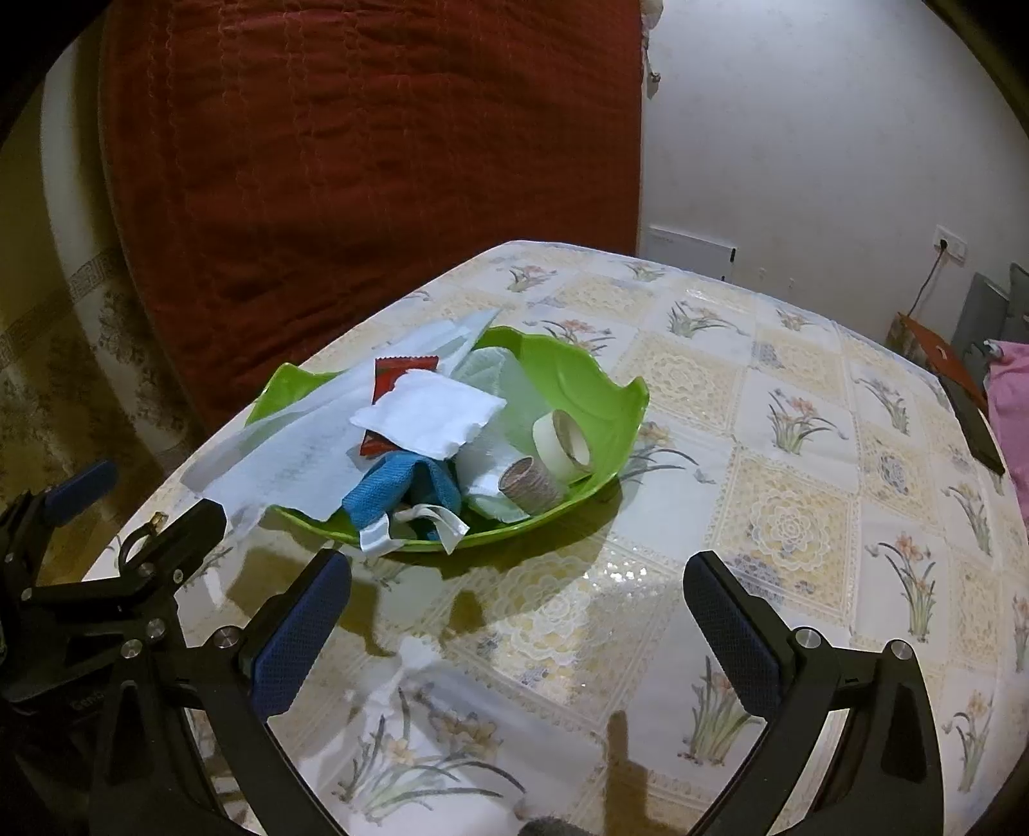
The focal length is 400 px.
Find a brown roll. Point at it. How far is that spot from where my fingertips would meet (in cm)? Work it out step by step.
Where the fingertips would meet: pixel (518, 545), depth ≈ 12.9 cm
Brown roll: pixel (531, 483), depth ≈ 15.6 cm
Forward = object depth - fingertip depth = 15.6 - 12.9 = 2.7 cm
Right of the fingertips ≈ 0.5 cm
Down from the fingertips ≈ -1.8 cm
Total distance = sqrt(forward^2 + right^2 + down^2) = sqrt(2.7^2 + 0.5^2 + (-1.8)^2) = 3.3 cm
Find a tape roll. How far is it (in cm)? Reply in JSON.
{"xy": [563, 444], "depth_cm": 18.6}
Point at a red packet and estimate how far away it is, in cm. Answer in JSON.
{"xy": [393, 377], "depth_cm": 20.5}
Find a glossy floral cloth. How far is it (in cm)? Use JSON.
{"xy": [792, 515], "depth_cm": 19.4}
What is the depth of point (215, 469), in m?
0.174
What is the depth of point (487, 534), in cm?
15.2
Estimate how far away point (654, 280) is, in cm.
41.9
